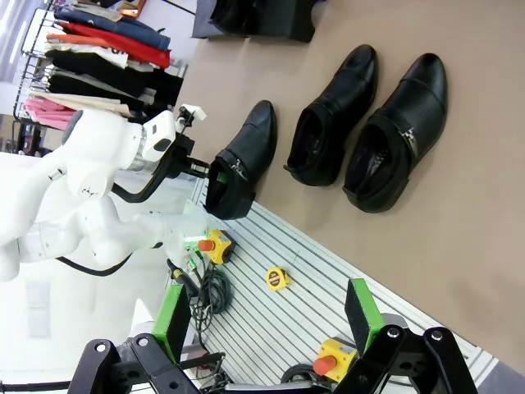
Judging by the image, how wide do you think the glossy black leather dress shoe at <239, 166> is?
Close to 10.1 centimetres.
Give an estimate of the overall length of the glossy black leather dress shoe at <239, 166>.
around 27.1 centimetres
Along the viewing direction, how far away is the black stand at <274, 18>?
The black stand at <274, 18> sits about 56.7 centimetres away.
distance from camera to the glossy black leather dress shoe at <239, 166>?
About 60.2 centimetres from the camera.
